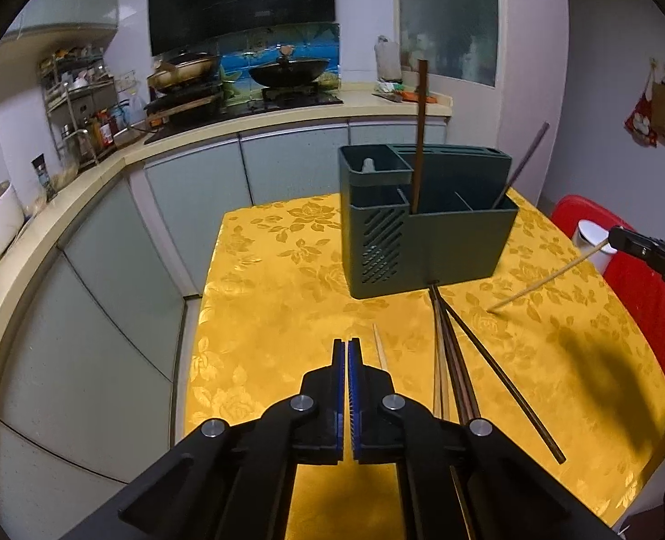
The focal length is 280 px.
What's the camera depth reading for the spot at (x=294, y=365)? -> 10.9 inches
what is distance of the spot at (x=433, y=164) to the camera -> 10.7 inches
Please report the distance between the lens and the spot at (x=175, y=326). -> 42.2 inches
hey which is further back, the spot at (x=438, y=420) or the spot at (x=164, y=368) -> the spot at (x=164, y=368)
